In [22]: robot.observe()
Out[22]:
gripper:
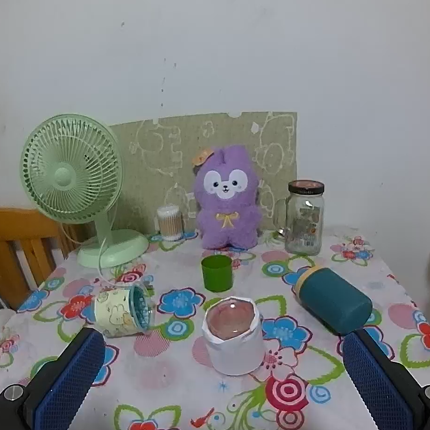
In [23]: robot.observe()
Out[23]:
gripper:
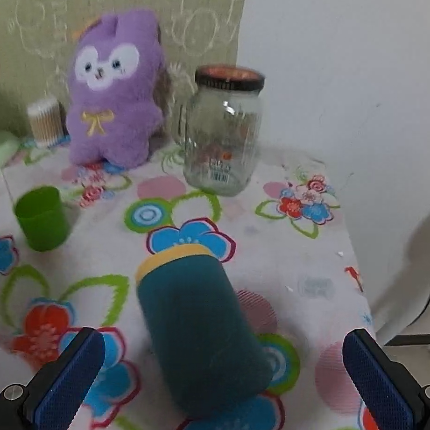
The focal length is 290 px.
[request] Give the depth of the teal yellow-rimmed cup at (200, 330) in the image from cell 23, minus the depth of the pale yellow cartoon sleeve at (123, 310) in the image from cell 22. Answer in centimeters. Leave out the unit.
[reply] -19.3
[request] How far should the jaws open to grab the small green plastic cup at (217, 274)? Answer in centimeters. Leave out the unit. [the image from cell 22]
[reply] 4.9
